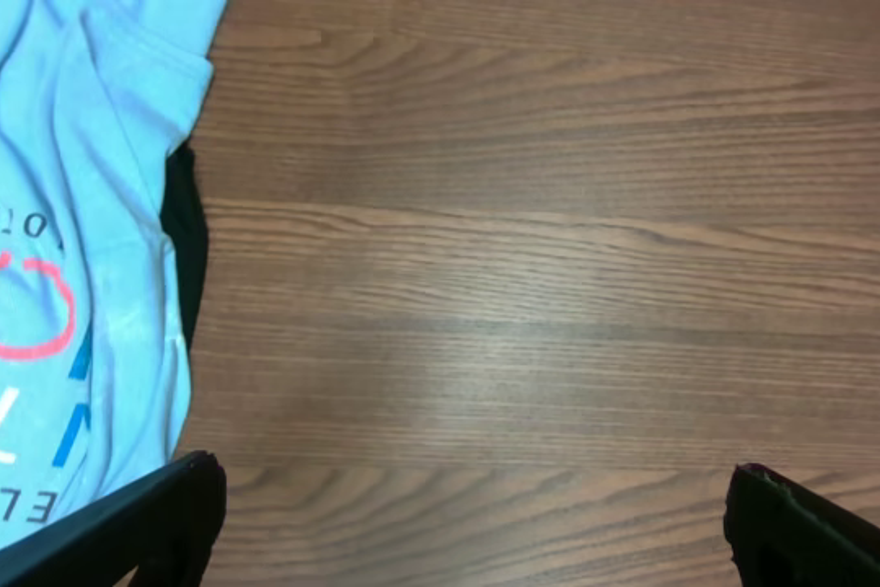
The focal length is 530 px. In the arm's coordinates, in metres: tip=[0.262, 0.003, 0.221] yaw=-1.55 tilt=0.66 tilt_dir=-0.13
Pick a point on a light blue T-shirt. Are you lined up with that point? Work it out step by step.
Light blue T-shirt: pixel (83, 72)
Spot straight below the gripper: (431, 425)
Gap right in the image ≈ -0.208 m
Gap up in the image ≈ 0.196 m
Image right, in the arm's axes = (cos(yaw), sin(yaw)) = (cos(-1.55), sin(-1.55)) = (0.021, -1.000)
Image up, in the arm's axes = (-sin(yaw), cos(yaw)) = (1.000, 0.021)
Move = gap right × image right + gap up × image up = -0.208 × (0.021, -1.000) + 0.196 × (1.000, 0.021) = (0.192, 0.212) m
Goal = tip + move = (0.262, 0.003) + (0.192, 0.212) = (0.454, 0.215) m
Distance to move = √(0.192² + 0.212²) = 0.286 m
Lined up (within 0.02 m)? 0.286 ≥ 0.02, so no
